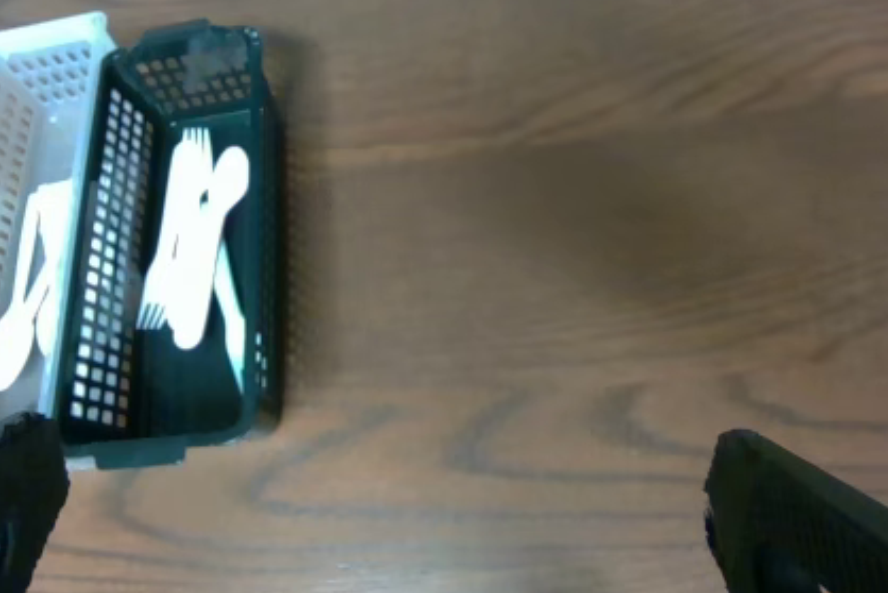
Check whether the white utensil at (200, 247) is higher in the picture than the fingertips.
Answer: Yes.
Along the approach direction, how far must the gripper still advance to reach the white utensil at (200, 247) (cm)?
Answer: Looking down the gripper's axis, the fingertips are behind the white utensil at (200, 247) by 38.3cm.
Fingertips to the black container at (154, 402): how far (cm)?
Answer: The gap from the gripper tips to the black container at (154, 402) is around 42.8cm.
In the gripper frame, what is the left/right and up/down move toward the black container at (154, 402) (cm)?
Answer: To center the black container at (154, 402) on the tool axis, the gripper moves 16.1cm to the left and 24.4cm down.
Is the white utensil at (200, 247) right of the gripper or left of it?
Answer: Compared with the jaws, the white utensil at (200, 247) is off to the left.
